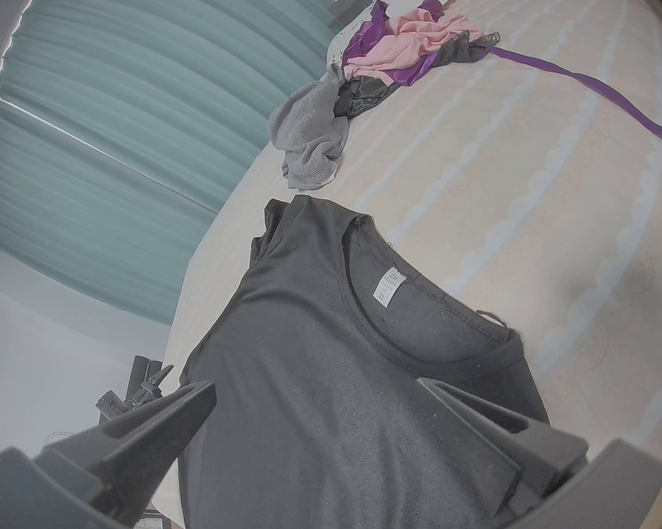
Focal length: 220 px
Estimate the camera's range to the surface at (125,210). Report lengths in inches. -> 50.2 inches.
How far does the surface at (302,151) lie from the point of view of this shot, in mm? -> 325 millimeters.
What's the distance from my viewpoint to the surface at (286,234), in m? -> 0.335 meters.
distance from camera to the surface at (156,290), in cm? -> 185.9 centimeters.
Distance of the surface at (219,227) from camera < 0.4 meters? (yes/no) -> No.
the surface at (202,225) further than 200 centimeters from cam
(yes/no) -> No.
